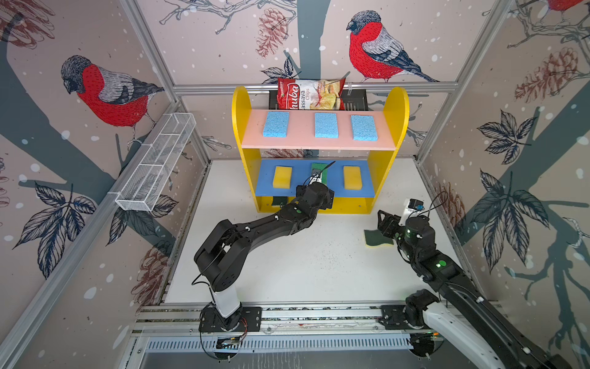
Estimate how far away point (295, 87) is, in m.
0.874
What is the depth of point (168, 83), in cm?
91.1
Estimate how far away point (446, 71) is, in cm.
91.5
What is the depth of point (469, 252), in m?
0.922
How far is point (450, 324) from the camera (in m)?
0.572
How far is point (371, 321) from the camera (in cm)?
75.3
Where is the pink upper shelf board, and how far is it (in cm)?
(300, 134), 74.0 cm
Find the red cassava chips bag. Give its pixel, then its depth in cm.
(326, 94), 87.7 cm
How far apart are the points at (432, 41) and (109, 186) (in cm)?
119.4
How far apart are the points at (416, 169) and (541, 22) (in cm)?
68.9
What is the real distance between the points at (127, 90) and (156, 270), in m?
0.657
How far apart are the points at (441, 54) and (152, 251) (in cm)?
134.8
